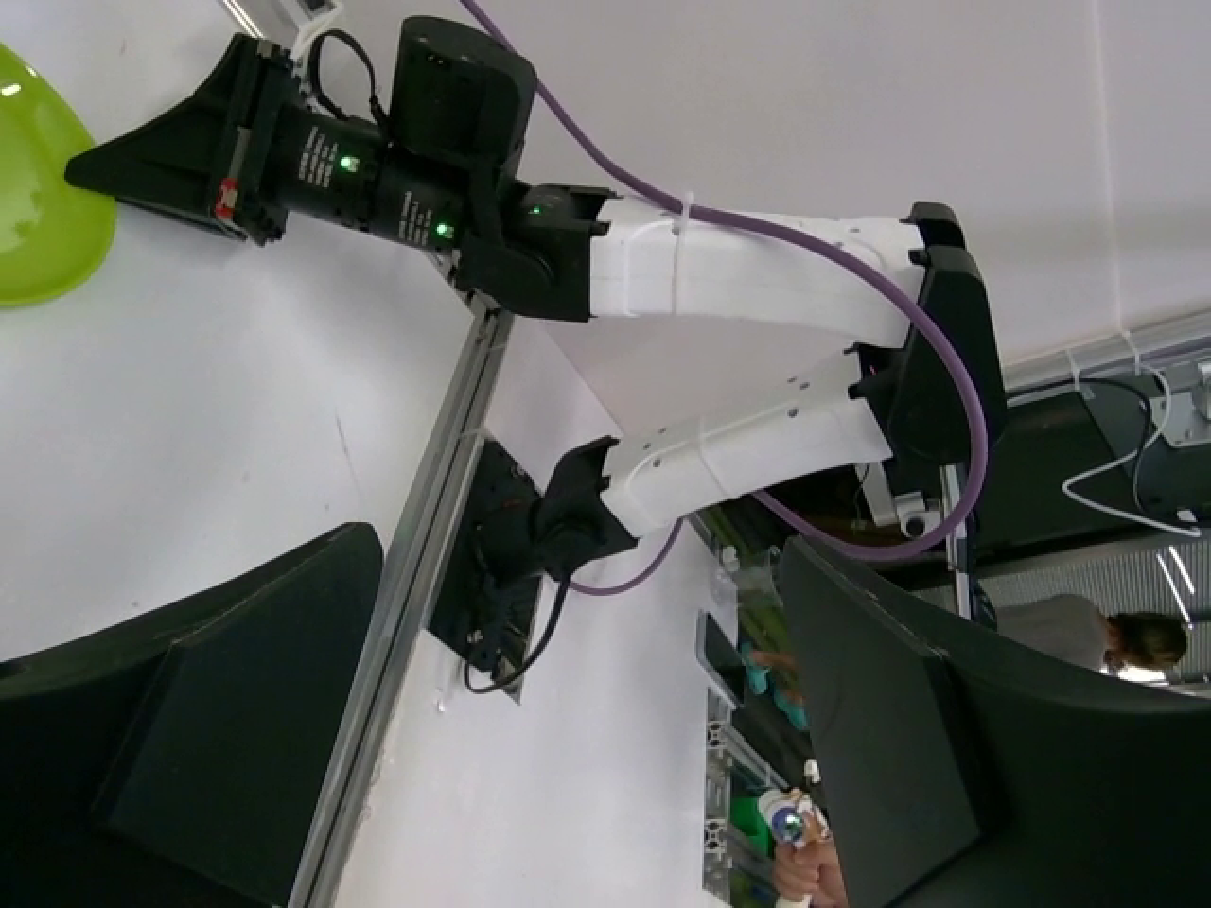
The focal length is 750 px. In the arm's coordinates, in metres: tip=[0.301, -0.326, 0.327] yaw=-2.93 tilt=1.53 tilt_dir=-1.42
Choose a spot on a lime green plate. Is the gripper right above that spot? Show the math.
Lime green plate: pixel (57, 227)
Going straight down, the gripper lands: left of the picture
Error right in the picture ≈ -0.054 m (as if seen from straight overhead; perspective puts the point's pixel right of the landing spot)
Error up in the picture ≈ 0.242 m
Picture right, in the arm's axes = (cos(yaw), sin(yaw)) = (cos(-2.93), sin(-2.93)) = (-0.978, -0.210)
Picture up, in the arm's axes = (-sin(yaw), cos(yaw)) = (0.210, -0.978)
Move = error right × picture right + error up × picture up = -0.054 × (-0.978, -0.210) + 0.242 × (0.210, -0.978) = (0.104, -0.225) m
Target = tip + move = (0.301, -0.326) + (0.104, -0.225) = (0.405, -0.551) m
Length of the move = √(0.104² + (-0.225)²) = 0.248 m
Lined up (within 0.02 m)? 0.248 ≥ 0.02, so no
